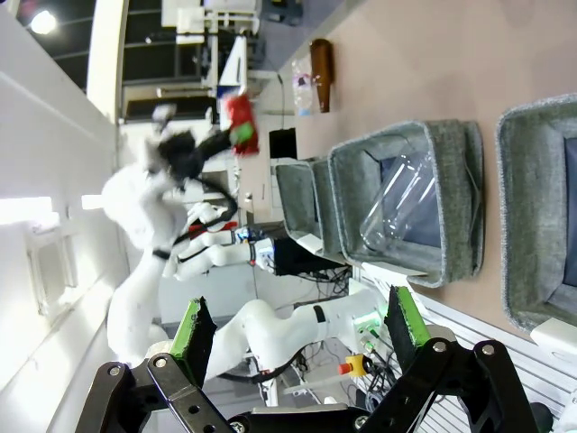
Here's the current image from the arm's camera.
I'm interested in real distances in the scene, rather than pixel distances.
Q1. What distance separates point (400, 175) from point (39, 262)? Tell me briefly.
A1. Just about 8.8 ft.

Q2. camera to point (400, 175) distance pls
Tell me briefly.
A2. Somewhere near 1.9 ft.

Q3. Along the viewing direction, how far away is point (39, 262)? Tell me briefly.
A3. That's 6.8 ft.

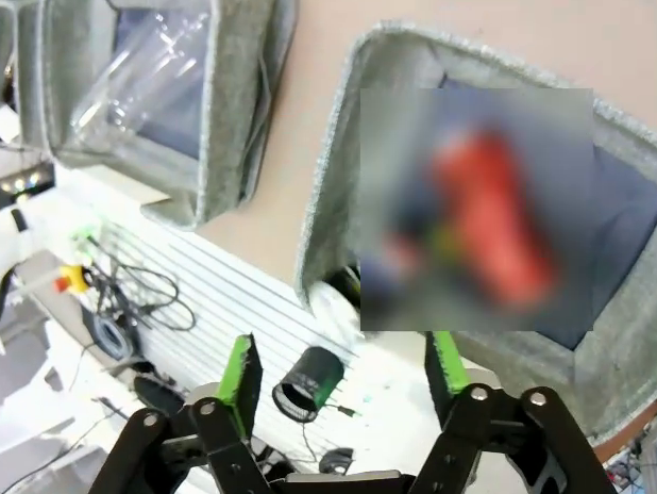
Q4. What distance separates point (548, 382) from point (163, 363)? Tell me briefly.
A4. Just about 2.8 ft.

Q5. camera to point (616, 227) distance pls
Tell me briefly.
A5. Somewhere near 0.8 ft.

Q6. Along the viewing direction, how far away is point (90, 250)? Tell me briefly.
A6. That's 2.4 ft.

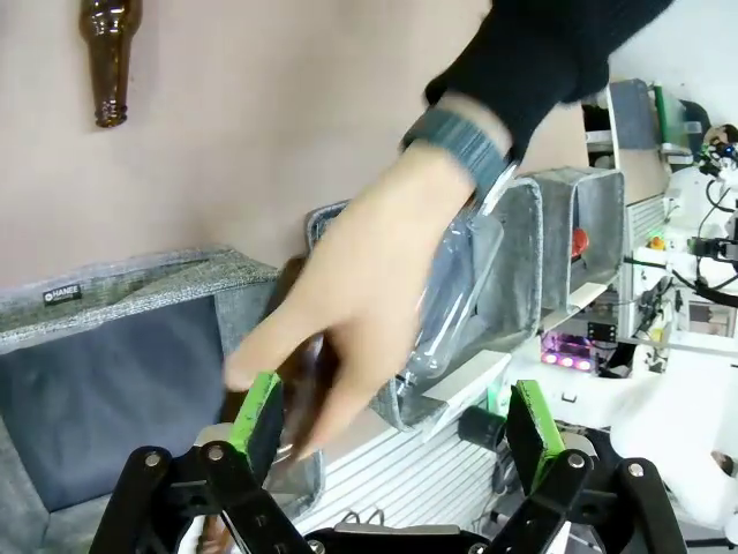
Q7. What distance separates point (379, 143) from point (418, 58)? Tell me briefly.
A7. Just about 0.5 ft.

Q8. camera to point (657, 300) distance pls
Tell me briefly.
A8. Somewhere near 6.5 ft.

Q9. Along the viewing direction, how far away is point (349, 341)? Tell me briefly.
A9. That's 0.7 ft.

